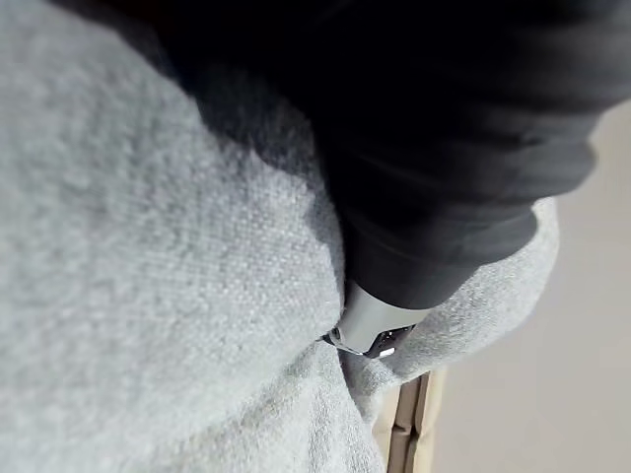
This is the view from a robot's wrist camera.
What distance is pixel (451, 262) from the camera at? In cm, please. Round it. 6 cm
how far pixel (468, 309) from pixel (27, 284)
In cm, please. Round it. 10 cm
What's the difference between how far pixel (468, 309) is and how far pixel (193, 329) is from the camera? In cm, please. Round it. 4 cm
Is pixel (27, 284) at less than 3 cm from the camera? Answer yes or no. no
